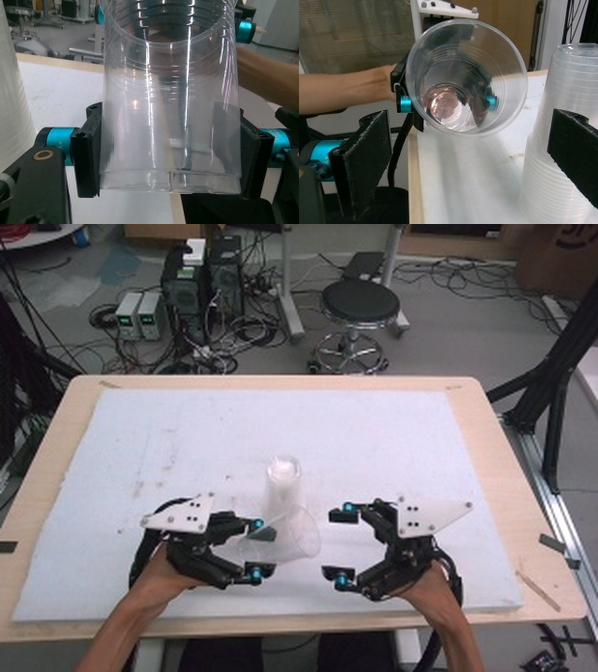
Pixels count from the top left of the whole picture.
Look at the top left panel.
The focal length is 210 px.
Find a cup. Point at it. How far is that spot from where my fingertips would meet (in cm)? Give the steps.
Where the fingertips would meet: pixel (162, 127), depth: about 11.2 cm
Cup: pixel (170, 96), depth: about 7.8 cm
Ahead = object depth - fingertip depth = 7.8 - 11.2 = -3.4 cm
Right of the fingertips: about 0.0 cm
Down from the fingertips: about -1.4 cm
Straight-line distance = sqrt(ahead^2 + right^2 + down^2) = sqrt((-3.4)^2 + 0.0^2 + (-1.4)^2) = 3.7 cm
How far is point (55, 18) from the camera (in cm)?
388.8
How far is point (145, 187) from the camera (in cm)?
7.4
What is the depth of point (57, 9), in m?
3.924
